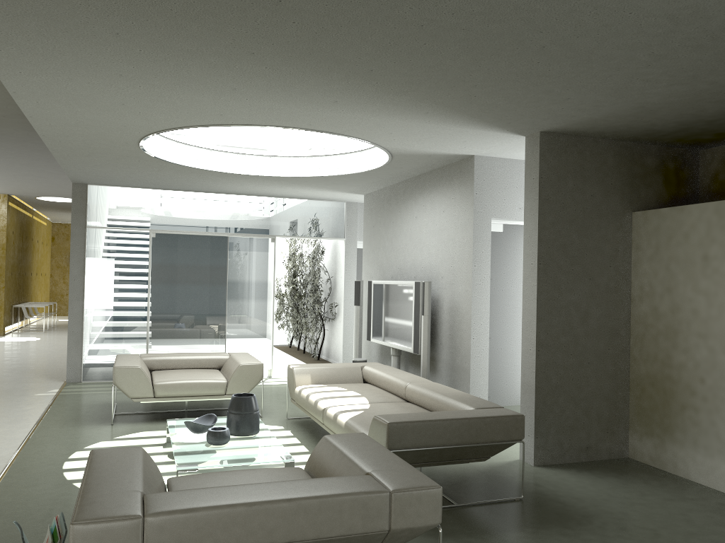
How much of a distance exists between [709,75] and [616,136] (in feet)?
5.00

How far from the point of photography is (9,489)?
166 inches

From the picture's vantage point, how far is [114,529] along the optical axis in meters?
2.26

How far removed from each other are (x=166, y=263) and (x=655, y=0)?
742 centimetres

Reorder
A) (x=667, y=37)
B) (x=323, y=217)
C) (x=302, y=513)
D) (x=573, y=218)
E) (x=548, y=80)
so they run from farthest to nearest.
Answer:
(x=323, y=217), (x=573, y=218), (x=548, y=80), (x=667, y=37), (x=302, y=513)

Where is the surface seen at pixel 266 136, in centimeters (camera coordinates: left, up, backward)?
(102, 144, -669)

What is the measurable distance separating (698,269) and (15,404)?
6939 mm

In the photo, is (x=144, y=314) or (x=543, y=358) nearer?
(x=543, y=358)

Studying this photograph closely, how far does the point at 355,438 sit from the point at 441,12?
7.37ft

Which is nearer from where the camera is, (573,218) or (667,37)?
(667,37)

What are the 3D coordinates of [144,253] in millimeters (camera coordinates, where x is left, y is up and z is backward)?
(3061, 253, -8799)

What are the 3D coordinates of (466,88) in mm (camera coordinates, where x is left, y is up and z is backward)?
(-661, 1170, -3999)

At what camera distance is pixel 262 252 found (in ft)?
30.6

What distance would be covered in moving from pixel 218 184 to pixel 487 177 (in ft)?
12.7

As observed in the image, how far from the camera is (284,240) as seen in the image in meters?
13.8

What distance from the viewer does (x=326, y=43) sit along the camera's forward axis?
3.30 m

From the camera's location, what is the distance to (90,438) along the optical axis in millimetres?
5576

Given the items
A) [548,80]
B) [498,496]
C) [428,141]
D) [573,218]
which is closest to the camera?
[548,80]

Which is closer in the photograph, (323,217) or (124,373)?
(124,373)

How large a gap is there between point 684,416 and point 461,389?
2031 millimetres

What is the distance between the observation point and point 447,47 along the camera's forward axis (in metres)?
3.32

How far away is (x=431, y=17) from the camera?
2.95 m

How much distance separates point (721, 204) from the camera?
456 centimetres
